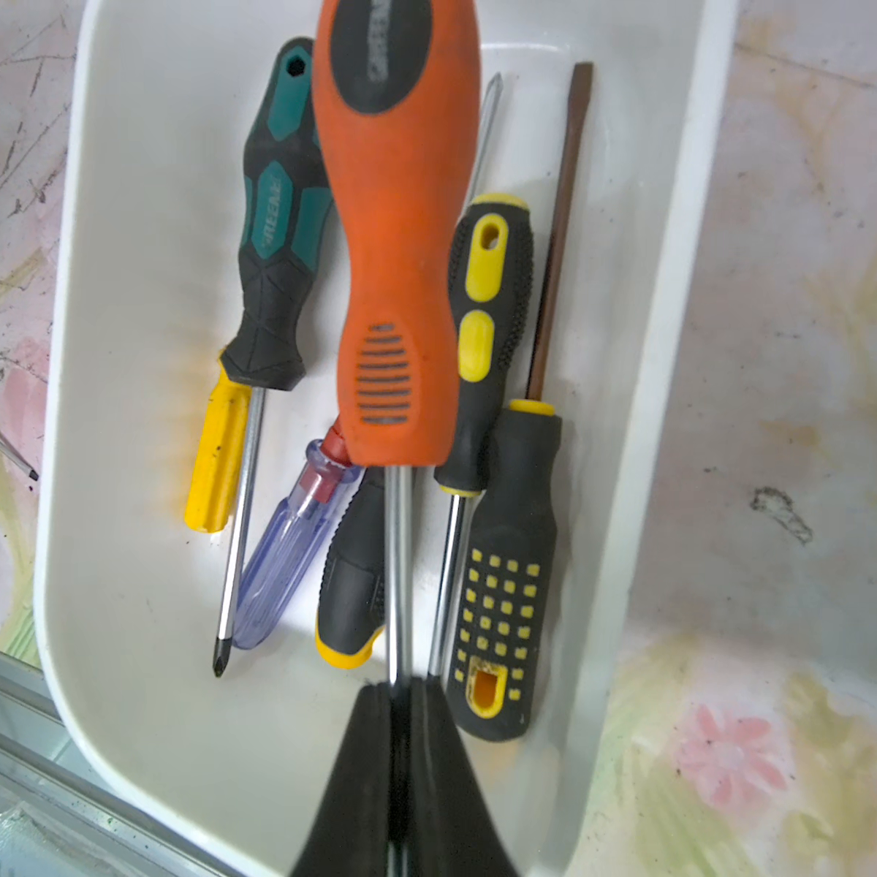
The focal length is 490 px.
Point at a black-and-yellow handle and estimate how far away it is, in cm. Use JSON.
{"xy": [506, 579], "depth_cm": 14.2}
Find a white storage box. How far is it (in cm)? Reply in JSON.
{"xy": [213, 750], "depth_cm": 15.8}
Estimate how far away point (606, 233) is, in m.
0.152
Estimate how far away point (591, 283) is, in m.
0.154
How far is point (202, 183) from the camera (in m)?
0.181
